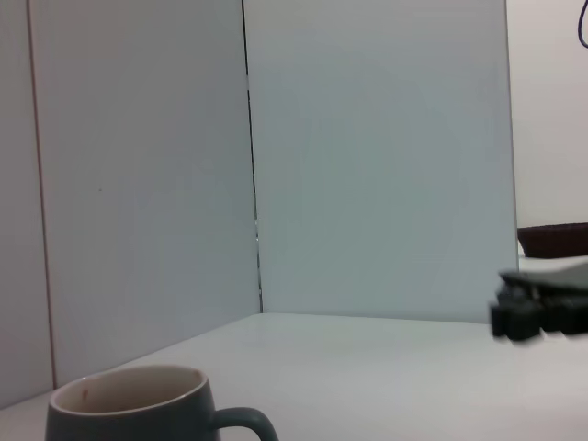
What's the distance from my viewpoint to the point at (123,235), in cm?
The camera is 66.3 cm from the point at (123,235).
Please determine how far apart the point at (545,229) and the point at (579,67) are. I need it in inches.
They're about 18.5 in apart.
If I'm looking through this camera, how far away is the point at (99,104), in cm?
Approximately 63.5 cm.
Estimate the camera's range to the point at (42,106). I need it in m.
Maybe 0.572 m.
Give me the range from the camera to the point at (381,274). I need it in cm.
About 81.8 cm from the camera.
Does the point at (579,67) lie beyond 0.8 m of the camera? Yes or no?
Yes.
